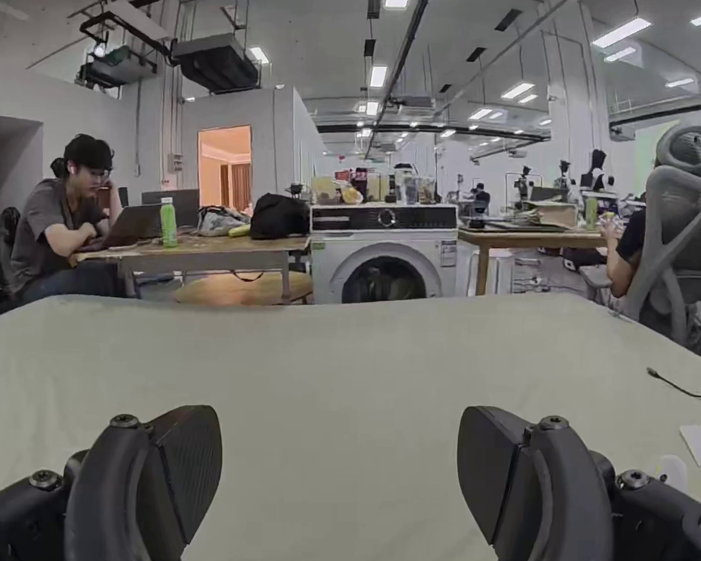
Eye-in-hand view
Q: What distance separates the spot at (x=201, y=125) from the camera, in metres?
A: About 5.390m.
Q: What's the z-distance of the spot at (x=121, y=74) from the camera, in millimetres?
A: I'd estimate 3914mm.
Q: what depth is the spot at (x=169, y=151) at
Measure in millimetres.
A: About 5169mm.
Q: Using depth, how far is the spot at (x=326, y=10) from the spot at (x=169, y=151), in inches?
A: About 172.1in.
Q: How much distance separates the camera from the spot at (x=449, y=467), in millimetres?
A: It's roughly 335mm from the lens.
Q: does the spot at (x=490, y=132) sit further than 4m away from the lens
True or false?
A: true
